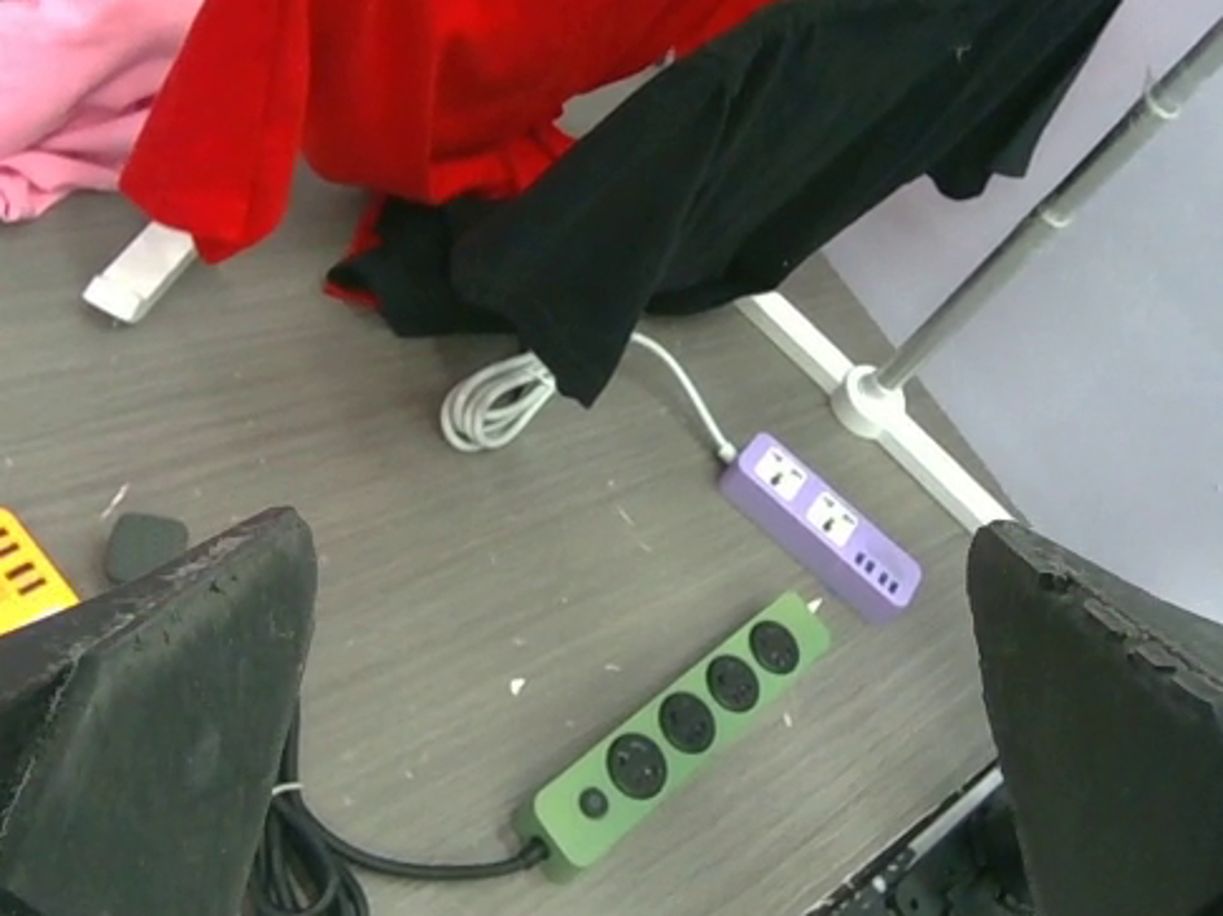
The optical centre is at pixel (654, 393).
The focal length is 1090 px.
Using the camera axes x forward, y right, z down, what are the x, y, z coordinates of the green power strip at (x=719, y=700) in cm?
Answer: (64.7, 3.9, 18.2)
